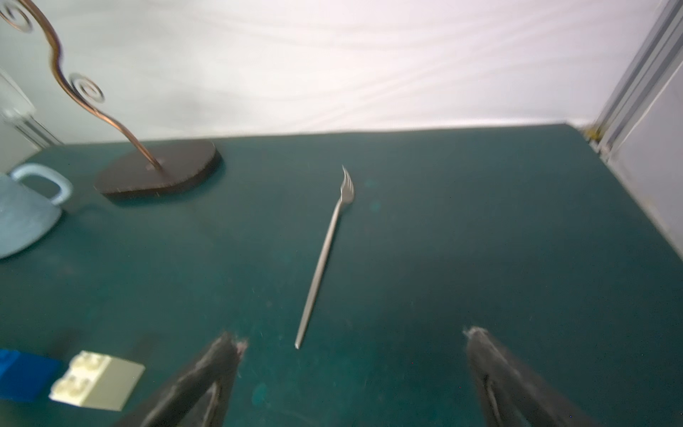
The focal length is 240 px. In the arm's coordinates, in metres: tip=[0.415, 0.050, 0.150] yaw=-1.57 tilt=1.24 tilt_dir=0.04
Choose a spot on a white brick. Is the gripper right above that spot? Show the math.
White brick: pixel (96, 381)
Spot straight below the gripper: (370, 408)
Offset right in the image: about -0.232 m
Offset up in the image: about 0.015 m
Image right, in the arm's axes = (cos(yaw), sin(yaw)) = (cos(-1.57), sin(-1.57)) = (0.001, -1.000)
Image up, in the arm's axes = (-sin(yaw), cos(yaw)) = (1.000, 0.001)
Move = offset right * image right + offset up * image up = -0.232 * (0.001, -1.000) + 0.015 * (1.000, 0.001) = (0.015, 0.232) m
Target = tip + move = (0.415, 0.050) + (0.015, 0.232) = (0.430, 0.282) m
Length of the move = sqrt(0.015^2 + 0.232^2) = 0.232 m
Lined up (within 0.02 m)? 0.232 >= 0.02, so no
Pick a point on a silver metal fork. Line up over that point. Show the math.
Silver metal fork: pixel (325, 252)
Spot straight below the gripper: (370, 408)
Offset right in the image: about -0.044 m
Offset up in the image: about 0.142 m
Image right, in the arm's axes = (cos(yaw), sin(yaw)) = (cos(-1.57), sin(-1.57)) = (0.001, -1.000)
Image up, in the arm's axes = (-sin(yaw), cos(yaw)) = (1.000, 0.001)
Move = offset right * image right + offset up * image up = -0.044 * (0.001, -1.000) + 0.142 * (1.000, 0.001) = (0.142, 0.044) m
Target = tip + move = (0.415, 0.050) + (0.142, 0.044) = (0.557, 0.094) m
Length of the move = sqrt(0.142^2 + 0.044^2) = 0.149 m
Lined up before moving (within 0.02 m)? 0.149 >= 0.02, so no
